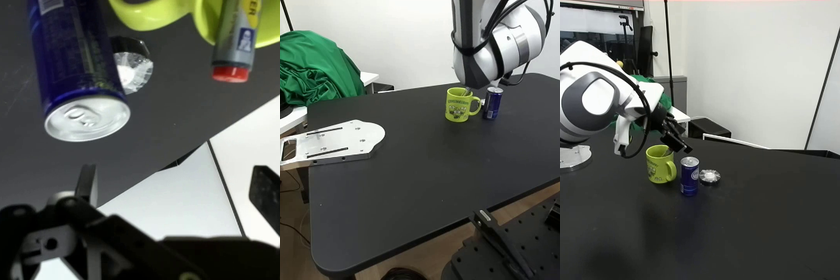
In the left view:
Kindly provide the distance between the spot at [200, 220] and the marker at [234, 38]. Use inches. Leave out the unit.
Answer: 42.3
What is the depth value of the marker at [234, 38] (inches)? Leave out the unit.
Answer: 5.5
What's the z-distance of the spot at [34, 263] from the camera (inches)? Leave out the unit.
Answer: 4.3
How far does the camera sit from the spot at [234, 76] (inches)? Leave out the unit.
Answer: 5.6
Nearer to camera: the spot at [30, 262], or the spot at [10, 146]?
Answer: spot at [30, 262]
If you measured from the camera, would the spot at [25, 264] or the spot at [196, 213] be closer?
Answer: spot at [25, 264]
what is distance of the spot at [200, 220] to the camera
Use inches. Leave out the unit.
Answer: 44.6
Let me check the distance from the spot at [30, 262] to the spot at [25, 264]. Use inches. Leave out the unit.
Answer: 0.4
